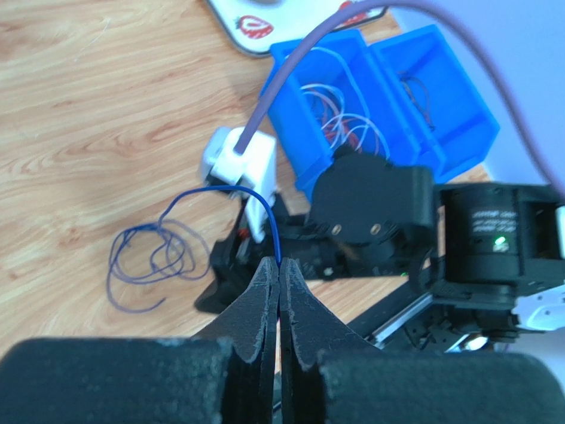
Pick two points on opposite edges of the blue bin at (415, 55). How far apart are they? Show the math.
Real span ≈ 24.4 cm
Edges: (411, 31), (469, 168)
Span in the image = sqrt((469 - 411)^2 + (168 - 31)^2) = 149 px
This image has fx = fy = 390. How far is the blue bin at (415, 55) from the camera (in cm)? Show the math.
Depth = focal length * real span / span in the image = 390 * 24.4 / 149 = 63.9 cm
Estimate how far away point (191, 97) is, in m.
0.57
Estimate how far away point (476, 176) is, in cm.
73.5
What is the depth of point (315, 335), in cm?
7.7
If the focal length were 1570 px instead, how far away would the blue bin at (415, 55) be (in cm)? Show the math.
Depth = focal length * real span / span in the image = 1570 * 24.4 / 149 = 257.1 cm
